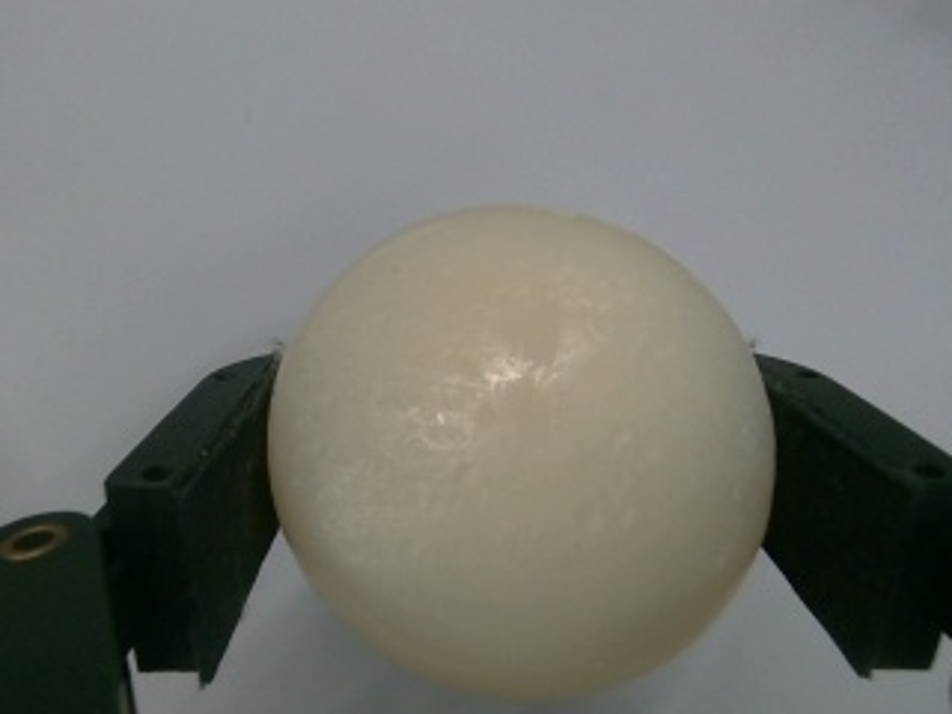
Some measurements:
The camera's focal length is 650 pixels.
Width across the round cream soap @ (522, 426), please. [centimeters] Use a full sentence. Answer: Measured across, the round cream soap @ (522, 426) comes to 5.9 cm.
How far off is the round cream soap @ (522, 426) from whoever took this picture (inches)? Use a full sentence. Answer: The round cream soap @ (522, 426) is at a depth of 2.8 in.
